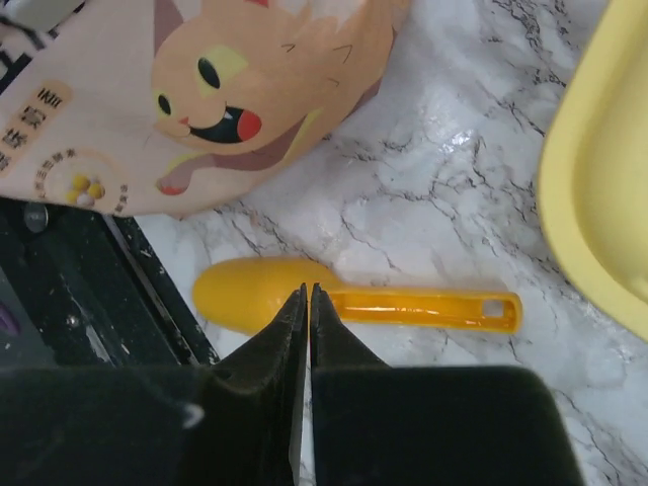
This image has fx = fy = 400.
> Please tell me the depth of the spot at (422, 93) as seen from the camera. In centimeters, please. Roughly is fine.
25 centimeters
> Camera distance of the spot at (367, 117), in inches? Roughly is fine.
10 inches
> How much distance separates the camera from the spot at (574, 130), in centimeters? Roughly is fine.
14 centimeters
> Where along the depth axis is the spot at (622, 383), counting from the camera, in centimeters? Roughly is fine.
23 centimeters
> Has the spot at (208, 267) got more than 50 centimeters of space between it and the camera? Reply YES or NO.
NO
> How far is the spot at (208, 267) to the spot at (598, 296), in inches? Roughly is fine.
10 inches
